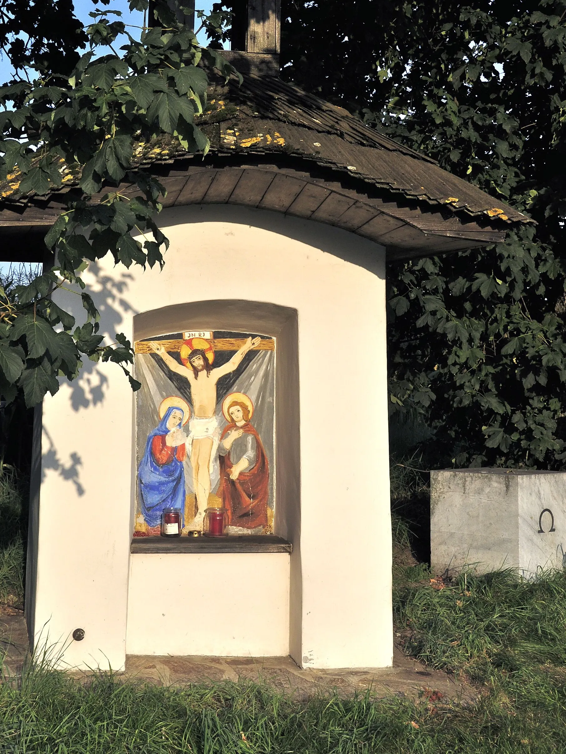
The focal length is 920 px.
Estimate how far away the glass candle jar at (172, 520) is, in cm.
634.4
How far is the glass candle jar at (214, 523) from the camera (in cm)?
643.4
